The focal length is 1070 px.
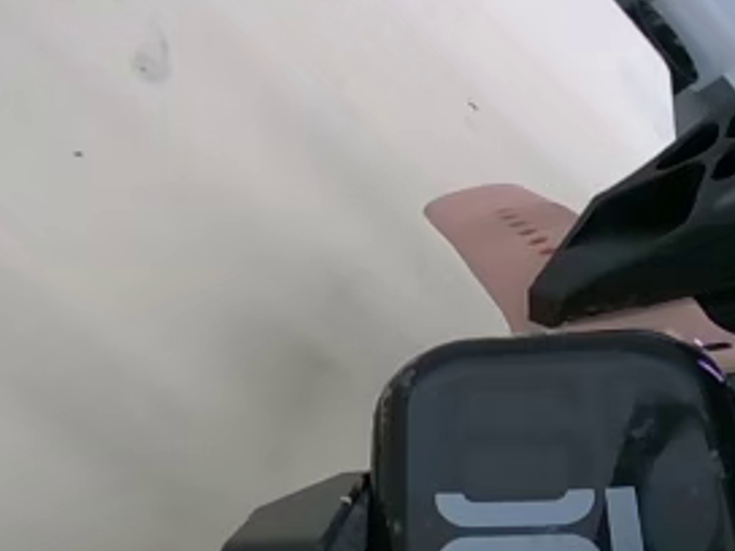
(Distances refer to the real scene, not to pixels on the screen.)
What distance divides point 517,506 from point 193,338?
111mm

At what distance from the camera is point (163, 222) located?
8.06 inches

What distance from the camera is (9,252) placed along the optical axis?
6.87 inches

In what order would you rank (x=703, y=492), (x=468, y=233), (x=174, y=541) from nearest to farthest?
(x=703, y=492), (x=174, y=541), (x=468, y=233)

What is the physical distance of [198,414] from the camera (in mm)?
181

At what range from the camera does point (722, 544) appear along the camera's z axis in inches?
3.32

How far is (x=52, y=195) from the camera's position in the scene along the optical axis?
0.621 feet

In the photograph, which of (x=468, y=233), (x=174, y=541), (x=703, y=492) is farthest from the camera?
(x=468, y=233)

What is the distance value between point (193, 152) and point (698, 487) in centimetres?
15.8

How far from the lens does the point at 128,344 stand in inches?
7.06

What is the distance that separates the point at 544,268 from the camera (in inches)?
5.34

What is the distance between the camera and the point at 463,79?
14.20 inches

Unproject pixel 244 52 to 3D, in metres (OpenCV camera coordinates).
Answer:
(-0.029, -0.052, 0.265)

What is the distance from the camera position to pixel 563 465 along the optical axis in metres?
0.091

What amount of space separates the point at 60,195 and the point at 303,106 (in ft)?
0.302

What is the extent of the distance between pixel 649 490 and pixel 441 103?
0.258 meters

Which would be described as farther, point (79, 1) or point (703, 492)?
point (79, 1)

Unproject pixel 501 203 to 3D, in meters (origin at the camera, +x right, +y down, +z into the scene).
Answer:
(0.026, -0.013, 0.207)

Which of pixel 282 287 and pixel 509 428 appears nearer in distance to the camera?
pixel 509 428

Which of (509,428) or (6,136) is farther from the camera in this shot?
(6,136)

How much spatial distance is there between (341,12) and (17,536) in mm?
214

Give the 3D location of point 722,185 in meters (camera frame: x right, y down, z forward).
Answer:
(0.040, -0.010, 0.117)
